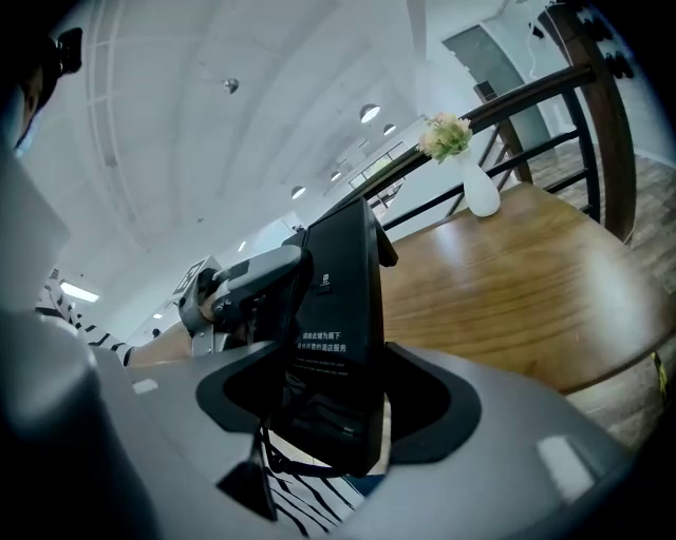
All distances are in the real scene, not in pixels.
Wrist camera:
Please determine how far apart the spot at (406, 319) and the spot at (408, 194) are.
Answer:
2195 mm.
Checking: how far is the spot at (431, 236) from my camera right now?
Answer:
635 mm.
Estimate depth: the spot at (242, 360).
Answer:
70 mm.
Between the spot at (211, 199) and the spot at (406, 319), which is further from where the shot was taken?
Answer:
The spot at (211, 199).
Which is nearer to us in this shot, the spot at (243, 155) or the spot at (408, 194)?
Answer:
The spot at (408, 194).
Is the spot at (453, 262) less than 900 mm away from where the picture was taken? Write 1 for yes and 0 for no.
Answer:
1
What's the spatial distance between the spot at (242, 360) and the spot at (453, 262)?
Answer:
553 mm.
